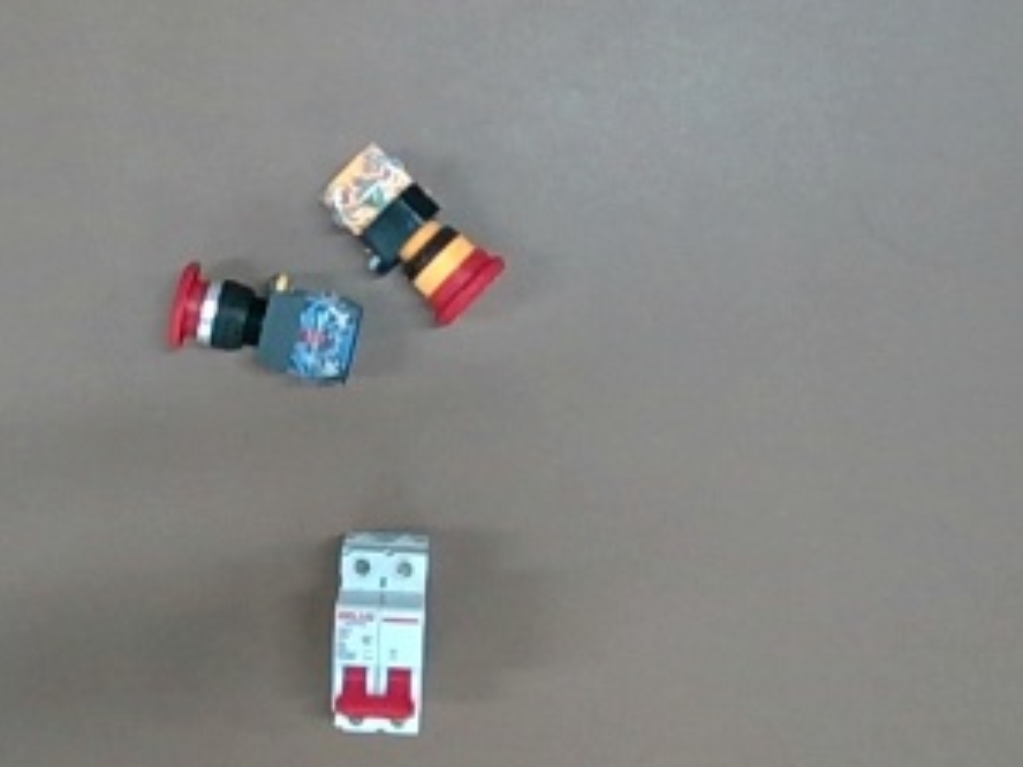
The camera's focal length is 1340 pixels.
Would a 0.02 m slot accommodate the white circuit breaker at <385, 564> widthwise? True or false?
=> false
